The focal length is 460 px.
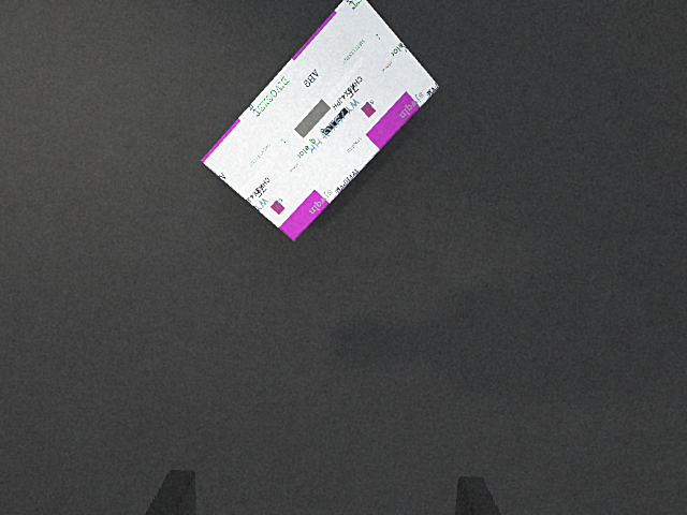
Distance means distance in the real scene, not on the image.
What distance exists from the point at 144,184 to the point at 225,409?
130 mm

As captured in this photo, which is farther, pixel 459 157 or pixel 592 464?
pixel 592 464

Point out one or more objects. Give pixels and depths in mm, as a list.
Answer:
- box (322, 118): 190 mm

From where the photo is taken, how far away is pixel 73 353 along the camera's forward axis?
0.235 m

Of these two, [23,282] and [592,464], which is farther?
[592,464]

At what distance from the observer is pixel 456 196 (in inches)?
9.66

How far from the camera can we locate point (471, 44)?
0.223 meters

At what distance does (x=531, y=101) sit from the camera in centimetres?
23.6

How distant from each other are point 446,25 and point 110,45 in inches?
5.91

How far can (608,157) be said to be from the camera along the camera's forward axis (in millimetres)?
253

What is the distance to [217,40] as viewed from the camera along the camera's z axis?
0.203 m

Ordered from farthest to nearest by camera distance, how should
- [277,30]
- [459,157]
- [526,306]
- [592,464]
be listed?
[592,464] > [526,306] > [459,157] > [277,30]

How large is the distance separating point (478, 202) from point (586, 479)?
0.226m

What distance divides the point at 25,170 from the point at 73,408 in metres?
0.125

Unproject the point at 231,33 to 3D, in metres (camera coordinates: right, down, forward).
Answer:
(-0.049, -0.098, 0.204)

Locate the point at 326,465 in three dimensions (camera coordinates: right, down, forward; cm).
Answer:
(-1.0, 12.8, 28.5)

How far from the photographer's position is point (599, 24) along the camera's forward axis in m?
0.230

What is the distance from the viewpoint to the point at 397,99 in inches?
7.58
